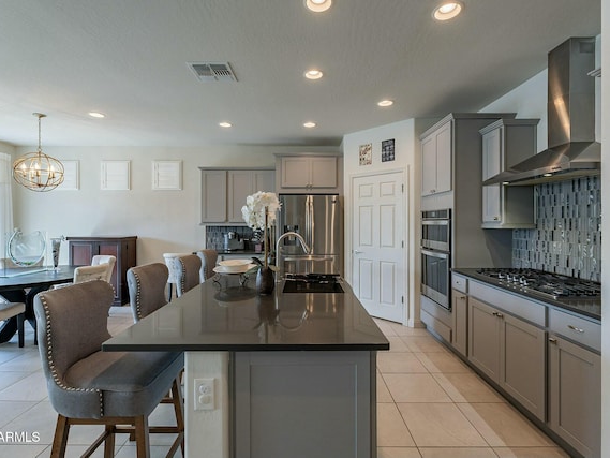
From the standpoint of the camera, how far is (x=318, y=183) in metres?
4.89

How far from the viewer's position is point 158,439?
76.0 inches

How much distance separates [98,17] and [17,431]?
2746mm

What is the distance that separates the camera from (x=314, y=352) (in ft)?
3.86

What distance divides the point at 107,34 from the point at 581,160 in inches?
129

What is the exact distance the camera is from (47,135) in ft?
16.1

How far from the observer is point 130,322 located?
422 centimetres

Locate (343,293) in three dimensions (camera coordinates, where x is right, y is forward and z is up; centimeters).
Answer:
(24, 191, -40)

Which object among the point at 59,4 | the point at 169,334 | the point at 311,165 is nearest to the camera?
the point at 169,334

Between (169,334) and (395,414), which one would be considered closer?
(169,334)

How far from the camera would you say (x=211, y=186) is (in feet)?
17.2

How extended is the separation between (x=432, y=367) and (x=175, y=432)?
7.43 feet

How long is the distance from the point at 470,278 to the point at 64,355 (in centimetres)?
286

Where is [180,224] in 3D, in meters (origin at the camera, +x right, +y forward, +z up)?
(-2.25, 5.58, 0.08)

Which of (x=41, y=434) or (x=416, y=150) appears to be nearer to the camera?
(x=41, y=434)

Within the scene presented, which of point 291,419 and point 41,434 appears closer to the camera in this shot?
point 291,419

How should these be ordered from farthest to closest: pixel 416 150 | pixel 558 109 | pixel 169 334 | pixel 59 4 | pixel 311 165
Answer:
pixel 311 165
pixel 416 150
pixel 558 109
pixel 59 4
pixel 169 334

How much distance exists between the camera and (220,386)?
3.79 ft

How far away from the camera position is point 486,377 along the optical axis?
2.55m

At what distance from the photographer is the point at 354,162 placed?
15.1 ft

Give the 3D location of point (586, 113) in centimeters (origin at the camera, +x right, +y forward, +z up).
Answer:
(205, 224, 84)

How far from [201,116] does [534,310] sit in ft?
13.0

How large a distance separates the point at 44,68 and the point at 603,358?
434 cm
